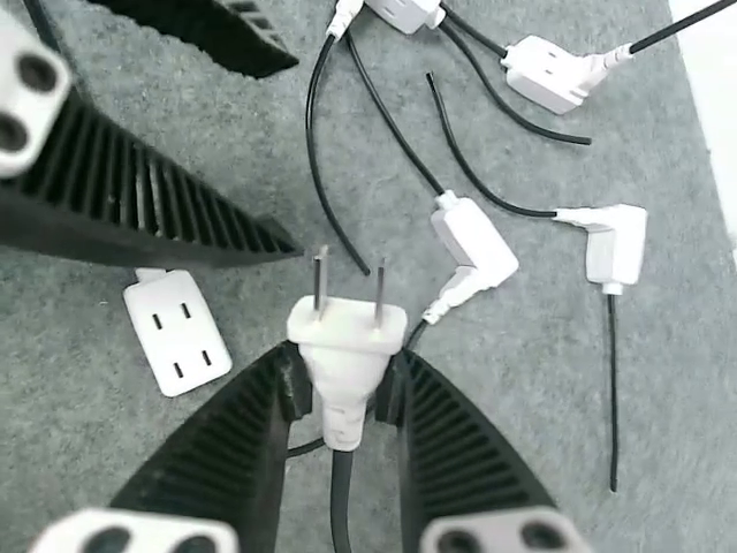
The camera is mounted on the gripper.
Question: Is the camera more than 8 inches away from the white two-prong plug at column 347, row 336? Reply YES or NO.
Answer: NO

Question: What margin of depth does the surface at column 441, row 295 have over the surface at column 27, row 360?
Answer: about 3.0 inches

Question: how far away is the surface at column 229, row 114 from the camera in this shot
Answer: about 9.9 inches

Question: Measure how far the surface at column 507, row 46 and the white two-prong plug at column 347, row 336 are from each other.
Answer: about 10.3 inches

Question: Work out how far the surface at column 507, row 46 is from the camera's viewpoint.
Answer: about 12.5 inches

